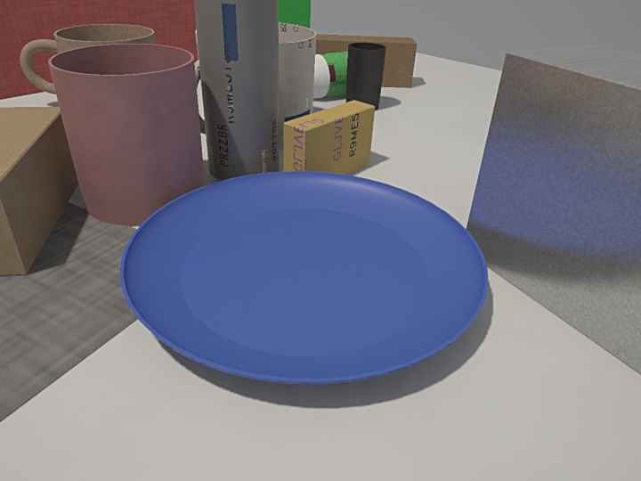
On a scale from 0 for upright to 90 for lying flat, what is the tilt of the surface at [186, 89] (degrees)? 0 deg
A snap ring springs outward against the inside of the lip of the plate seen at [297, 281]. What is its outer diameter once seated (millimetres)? 185 mm
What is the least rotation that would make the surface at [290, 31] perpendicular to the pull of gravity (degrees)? 89 deg
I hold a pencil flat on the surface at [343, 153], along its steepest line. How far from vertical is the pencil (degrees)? 0 deg
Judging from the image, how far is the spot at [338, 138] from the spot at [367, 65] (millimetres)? 167 mm
